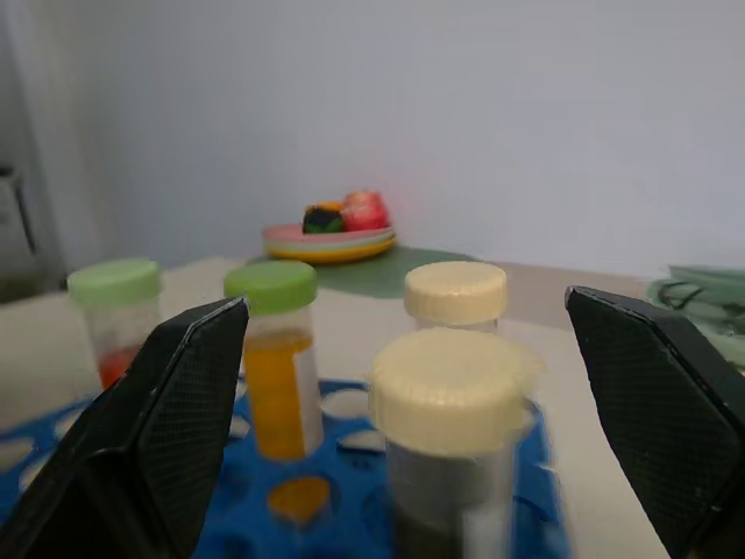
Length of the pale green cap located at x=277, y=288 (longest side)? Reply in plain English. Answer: 3.2 centimetres or so.
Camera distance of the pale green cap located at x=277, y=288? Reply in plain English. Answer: Its depth is about 15.8 centimetres.
